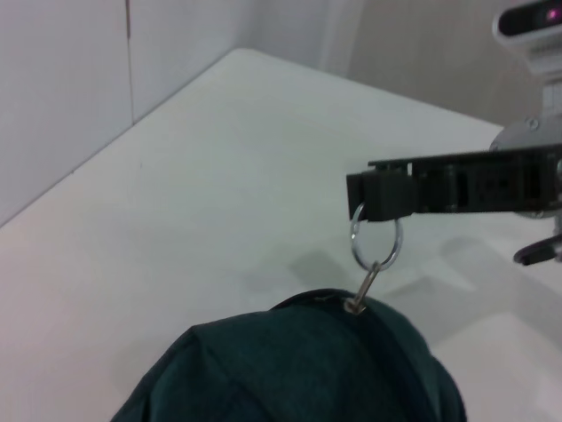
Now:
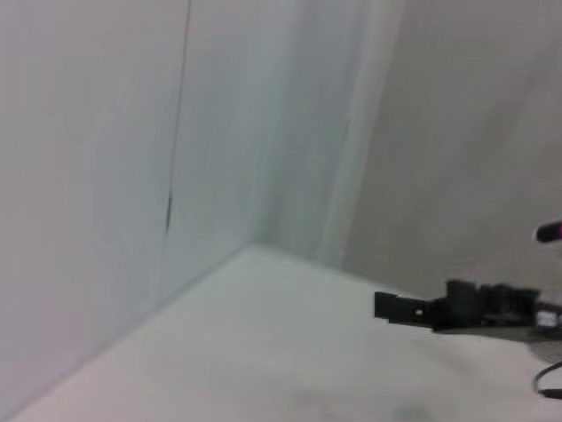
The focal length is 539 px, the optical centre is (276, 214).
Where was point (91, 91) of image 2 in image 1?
out of view
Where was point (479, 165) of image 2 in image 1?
out of view
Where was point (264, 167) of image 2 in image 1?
out of view
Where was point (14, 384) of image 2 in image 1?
out of view
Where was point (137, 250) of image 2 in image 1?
[83, 48]
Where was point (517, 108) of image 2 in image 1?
out of view
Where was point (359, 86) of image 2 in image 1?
out of view
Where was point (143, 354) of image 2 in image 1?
[114, 161]
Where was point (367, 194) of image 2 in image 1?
out of view
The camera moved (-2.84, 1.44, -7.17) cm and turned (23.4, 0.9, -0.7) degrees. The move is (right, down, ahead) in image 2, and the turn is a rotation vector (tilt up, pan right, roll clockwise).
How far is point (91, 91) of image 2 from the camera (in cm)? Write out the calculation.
In image 1: out of view, so can't triangulate
Depth by eye: about 41.2 cm
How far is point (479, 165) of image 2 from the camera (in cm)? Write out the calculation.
In image 1: out of view, so can't triangulate
Depth by eye: about 122.7 cm
